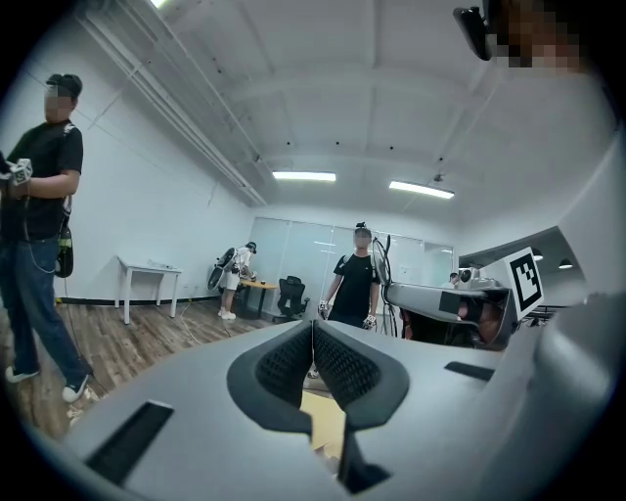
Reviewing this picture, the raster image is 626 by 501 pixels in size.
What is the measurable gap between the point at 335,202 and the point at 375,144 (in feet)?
5.847

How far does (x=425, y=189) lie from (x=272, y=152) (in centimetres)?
368.7

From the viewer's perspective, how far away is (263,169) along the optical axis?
11.818 feet

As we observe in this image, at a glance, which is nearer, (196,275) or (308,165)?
(196,275)

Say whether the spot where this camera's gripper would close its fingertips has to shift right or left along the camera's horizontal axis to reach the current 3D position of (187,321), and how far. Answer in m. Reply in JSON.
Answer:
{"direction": "left", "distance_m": 2.104}

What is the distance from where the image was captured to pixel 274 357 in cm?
6.3

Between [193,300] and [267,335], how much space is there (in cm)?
386.8

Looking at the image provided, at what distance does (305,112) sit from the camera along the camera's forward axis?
2.196 metres

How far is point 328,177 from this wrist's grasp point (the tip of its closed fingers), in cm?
306.2

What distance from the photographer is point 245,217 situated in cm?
404.9

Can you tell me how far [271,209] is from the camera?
4.244 m

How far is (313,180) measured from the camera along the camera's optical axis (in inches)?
157.17

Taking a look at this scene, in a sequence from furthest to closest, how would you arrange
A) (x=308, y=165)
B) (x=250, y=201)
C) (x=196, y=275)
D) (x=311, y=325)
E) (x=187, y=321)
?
1. (x=250, y=201)
2. (x=308, y=165)
3. (x=196, y=275)
4. (x=187, y=321)
5. (x=311, y=325)

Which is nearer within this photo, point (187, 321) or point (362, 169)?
point (187, 321)

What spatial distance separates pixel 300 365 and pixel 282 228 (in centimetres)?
410.5

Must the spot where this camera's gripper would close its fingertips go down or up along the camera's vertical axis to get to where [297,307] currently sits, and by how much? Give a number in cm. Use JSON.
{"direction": "down", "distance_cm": 119.9}

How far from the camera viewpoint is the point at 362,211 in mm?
3814

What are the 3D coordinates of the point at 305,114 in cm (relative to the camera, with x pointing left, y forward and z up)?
(15.4, 226.3, 255.3)

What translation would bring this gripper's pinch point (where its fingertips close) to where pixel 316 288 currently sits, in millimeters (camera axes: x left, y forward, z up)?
(-57, 3418, -912)

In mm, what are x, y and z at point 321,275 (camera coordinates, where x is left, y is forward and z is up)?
(-185, 3583, -661)

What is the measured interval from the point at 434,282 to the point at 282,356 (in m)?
4.488

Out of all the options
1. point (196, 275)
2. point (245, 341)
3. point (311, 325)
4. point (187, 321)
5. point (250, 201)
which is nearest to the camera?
point (245, 341)

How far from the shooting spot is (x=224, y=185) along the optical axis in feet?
10.107

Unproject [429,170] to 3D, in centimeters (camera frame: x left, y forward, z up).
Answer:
(-275.7, 275.3, 185.1)

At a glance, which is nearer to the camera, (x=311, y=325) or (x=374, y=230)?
(x=311, y=325)

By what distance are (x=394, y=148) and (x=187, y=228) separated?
4563mm

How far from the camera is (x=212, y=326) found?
2080mm
